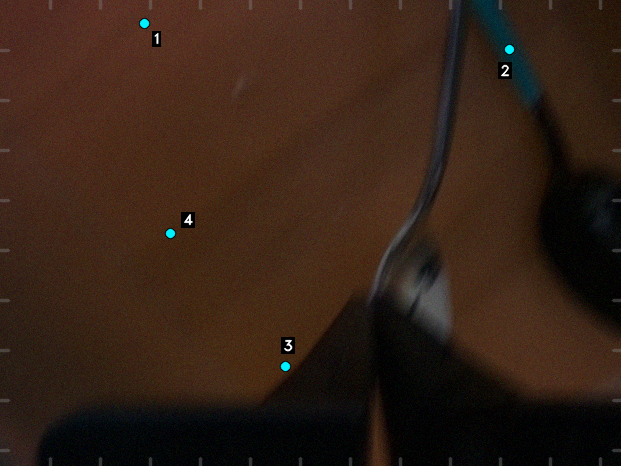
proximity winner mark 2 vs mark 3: mark 2
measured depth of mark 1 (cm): 12.5
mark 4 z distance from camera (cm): 14.2
